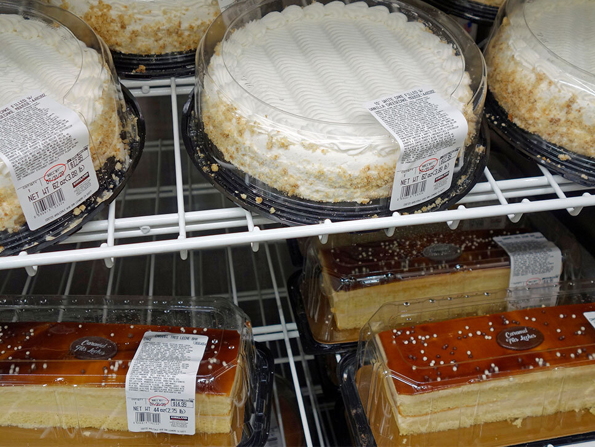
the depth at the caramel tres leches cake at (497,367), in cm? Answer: Close to 103.3 cm.
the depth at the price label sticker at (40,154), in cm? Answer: Close to 85.4 cm.
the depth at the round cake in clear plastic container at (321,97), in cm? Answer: Close to 96.9 cm.
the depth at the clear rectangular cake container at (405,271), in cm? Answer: Close to 115.5 cm.
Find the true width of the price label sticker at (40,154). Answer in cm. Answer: Roughly 7.7 cm.
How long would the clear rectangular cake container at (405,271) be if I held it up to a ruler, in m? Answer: Maybe 0.329 m.
